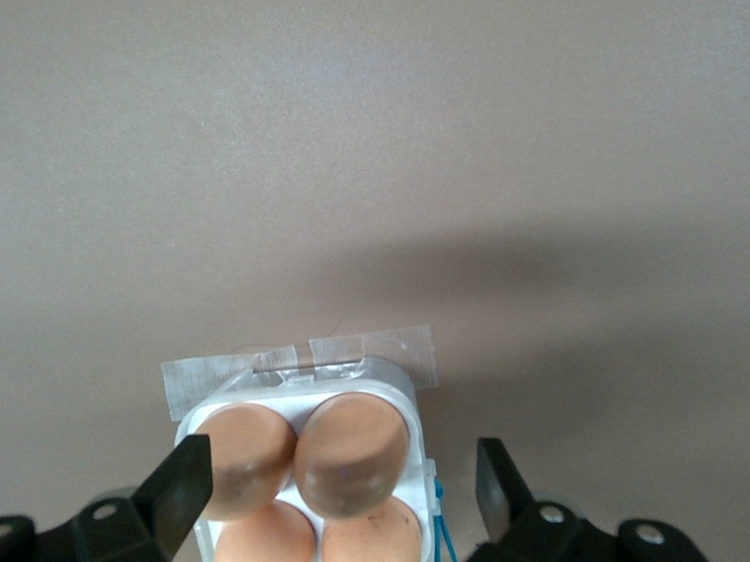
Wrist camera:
How far from the tips of my gripper is the orange-brown egg at pixel 274,533 in centimetres? Roughly is fine.
Answer: 5 cm
